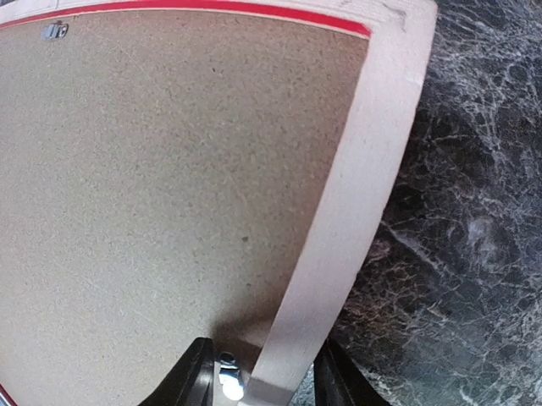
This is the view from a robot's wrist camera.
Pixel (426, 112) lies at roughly 8 cm from the camera.
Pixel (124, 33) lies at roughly 10 cm from the camera.
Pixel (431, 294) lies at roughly 8 cm from the camera.
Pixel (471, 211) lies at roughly 8 cm from the camera.
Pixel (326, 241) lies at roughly 8 cm from the camera.
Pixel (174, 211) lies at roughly 10 cm from the camera.
